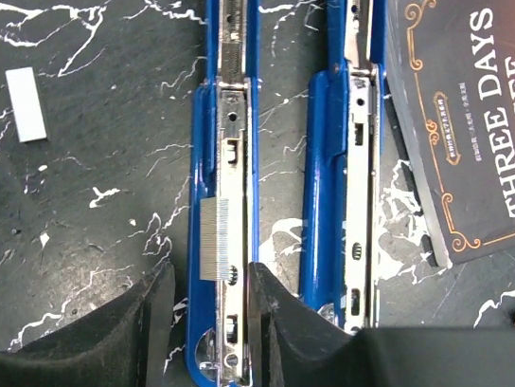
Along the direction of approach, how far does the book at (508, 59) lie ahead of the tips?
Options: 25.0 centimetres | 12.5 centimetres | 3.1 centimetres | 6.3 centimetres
12.5 centimetres
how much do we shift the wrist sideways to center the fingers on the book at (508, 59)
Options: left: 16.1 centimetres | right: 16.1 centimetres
right: 16.1 centimetres
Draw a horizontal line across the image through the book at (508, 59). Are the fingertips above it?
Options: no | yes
no
